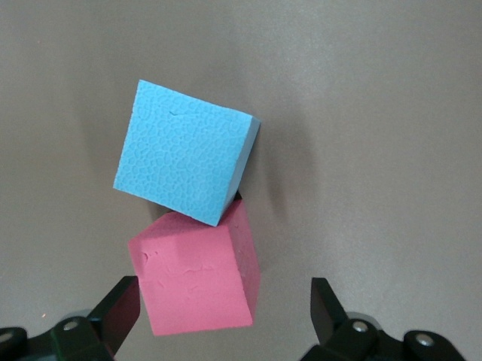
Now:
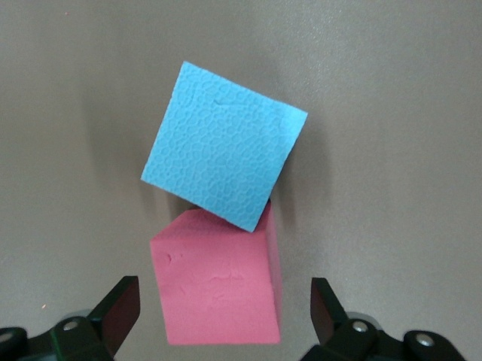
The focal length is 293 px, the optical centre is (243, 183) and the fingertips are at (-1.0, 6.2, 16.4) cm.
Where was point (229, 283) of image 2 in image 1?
[201, 274]
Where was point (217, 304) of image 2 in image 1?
[193, 295]
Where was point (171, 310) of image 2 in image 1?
[152, 304]
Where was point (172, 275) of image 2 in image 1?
[150, 271]
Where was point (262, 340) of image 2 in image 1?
[236, 324]
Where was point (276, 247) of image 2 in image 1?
[247, 237]
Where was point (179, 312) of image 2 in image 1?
[160, 305]
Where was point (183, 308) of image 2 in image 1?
[163, 301]
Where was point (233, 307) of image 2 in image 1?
[208, 296]
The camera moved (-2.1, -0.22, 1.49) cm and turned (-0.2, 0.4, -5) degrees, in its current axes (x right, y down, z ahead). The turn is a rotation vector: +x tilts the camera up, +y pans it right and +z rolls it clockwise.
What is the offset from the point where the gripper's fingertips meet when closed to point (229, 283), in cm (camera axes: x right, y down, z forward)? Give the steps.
In image 1: (201, 274)
Lens distortion: small
With the camera's turn undone = (201, 274) rotated by (0.2, -0.4, 5) degrees = (191, 269)
Parallax in x = 191 - 229 = -38 px
Pixels from centre = 191 - 243 = -52 px
Depth = (focal length * move right - pixels from centre * move ahead) / parallax = (293 * (-2.1) - (-52) * 1.49) / (-38) = (-615.3 - (-77.48)) / (-38) = -537.82 / (-38) = 14.2 cm
Right of the camera = (x - centre x) * depth / focal length = (229 - 243) * 14.2 / 293 = -0.7 cm
Down from the camera = (y - centre y) * depth / focal length = (283 - 183) * 14.2 / 293 = 4.8 cm
From the fingertips = (right, down, depth) - fingertips = (-0.7, 4.8, 14.2) - (-1.0, 6.2, 16.4) = (0.3, -1.4, -2.2) cm
Between the fingers? maybe
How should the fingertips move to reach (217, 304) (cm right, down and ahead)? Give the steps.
In image 1: (193, 295)
Lens distortion: small
With the camera's turn undone = (193, 295) rotated by (0.2, -0.4, 5) degrees = (181, 289)
Parallax in x = 181 - 217 = -36 px
Pixels from centre = 181 - 243 = -62 px
Depth = (focal length * move right - pixels from centre * move ahead) / parallax = (293 * (-2.1) - (-62) * 1.49) / (-36) = (-615.3 - (-92.38)) / (-36) = -522.92 / (-36) = 14.5 cm
Right of the camera = (x - centre x) * depth / focal length = (217 - 243) * 14.5 / 293 = -1.3 cm
Down from the camera = (y - centre y) * depth / focal length = (304 - 183) * 14.5 / 293 = 6.0 cm
From the fingertips = (right, down, depth) - fingertips = (-1.3, 6.0, 14.5) - (-1.0, 6.2, 16.4) = (-0.3, -0.2, -1.9) cm
Between the fingers? yes
